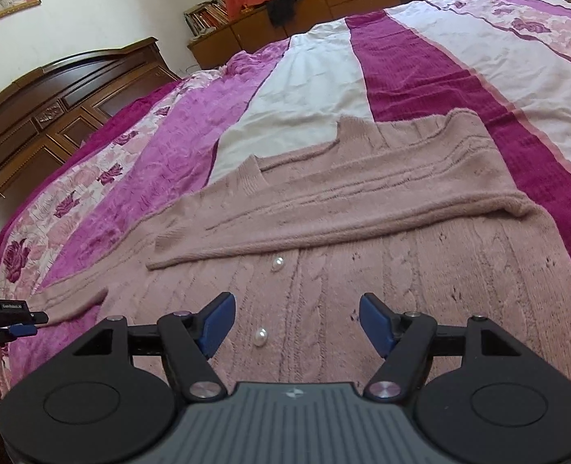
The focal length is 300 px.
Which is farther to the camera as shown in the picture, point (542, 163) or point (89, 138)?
point (89, 138)

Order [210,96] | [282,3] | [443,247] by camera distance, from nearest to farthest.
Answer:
[443,247], [210,96], [282,3]

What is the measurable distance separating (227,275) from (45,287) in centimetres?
50.6

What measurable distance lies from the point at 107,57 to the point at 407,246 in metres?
1.902

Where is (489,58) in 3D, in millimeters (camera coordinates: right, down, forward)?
(355, -305, 378)

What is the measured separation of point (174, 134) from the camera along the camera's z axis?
30.22 inches

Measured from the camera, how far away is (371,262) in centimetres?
22.4

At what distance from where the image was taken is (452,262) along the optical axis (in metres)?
0.186

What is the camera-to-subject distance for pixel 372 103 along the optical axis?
1.452 ft

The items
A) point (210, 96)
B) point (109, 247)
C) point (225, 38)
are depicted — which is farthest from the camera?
point (225, 38)

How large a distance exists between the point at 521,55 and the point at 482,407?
1.942 ft

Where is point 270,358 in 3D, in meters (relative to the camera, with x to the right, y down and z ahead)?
(-0.011, 0.089, 0.202)

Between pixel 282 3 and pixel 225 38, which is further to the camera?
pixel 225 38

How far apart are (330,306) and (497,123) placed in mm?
294

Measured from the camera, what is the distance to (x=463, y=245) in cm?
18.8

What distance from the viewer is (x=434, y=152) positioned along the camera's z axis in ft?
0.966

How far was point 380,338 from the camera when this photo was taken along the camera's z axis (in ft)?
0.322

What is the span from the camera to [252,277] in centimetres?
26.9

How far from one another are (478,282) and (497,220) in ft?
0.199

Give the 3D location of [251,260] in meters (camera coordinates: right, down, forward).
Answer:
(-0.033, 0.027, 0.292)

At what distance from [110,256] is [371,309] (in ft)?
1.566

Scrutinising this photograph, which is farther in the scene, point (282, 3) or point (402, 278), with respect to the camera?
point (282, 3)

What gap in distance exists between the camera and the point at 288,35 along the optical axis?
78.83 inches
